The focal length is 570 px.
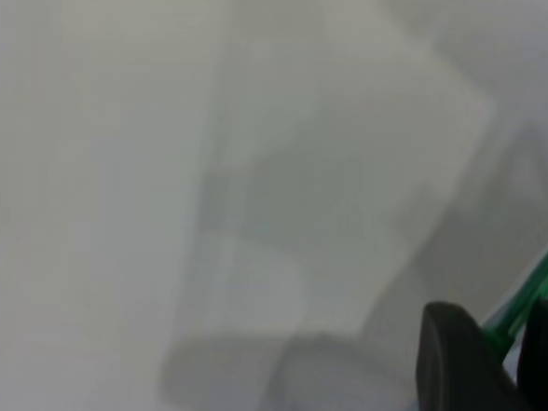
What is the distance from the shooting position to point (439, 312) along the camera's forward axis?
0.389ft

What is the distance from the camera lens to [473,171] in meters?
0.251

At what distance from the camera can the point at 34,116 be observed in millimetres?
255

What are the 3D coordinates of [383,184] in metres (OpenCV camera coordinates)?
(0.048, -0.009, 0.249)

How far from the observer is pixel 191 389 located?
22.4 cm

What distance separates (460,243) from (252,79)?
0.387 feet

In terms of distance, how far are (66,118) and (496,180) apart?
0.190 metres

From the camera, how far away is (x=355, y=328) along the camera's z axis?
0.759 ft

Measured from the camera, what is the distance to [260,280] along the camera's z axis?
236 millimetres

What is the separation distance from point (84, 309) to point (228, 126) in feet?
0.324

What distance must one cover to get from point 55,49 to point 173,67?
54 mm

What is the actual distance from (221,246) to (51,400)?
8.8cm

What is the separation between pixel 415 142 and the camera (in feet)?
0.836

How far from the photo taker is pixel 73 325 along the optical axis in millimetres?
229

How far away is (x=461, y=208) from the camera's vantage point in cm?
24.8

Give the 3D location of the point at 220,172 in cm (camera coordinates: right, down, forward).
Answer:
(-2.3, -1.4, 24.9)

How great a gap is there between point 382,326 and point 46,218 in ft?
0.480

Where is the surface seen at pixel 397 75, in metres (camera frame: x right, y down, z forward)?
(0.057, -0.060, 0.264)
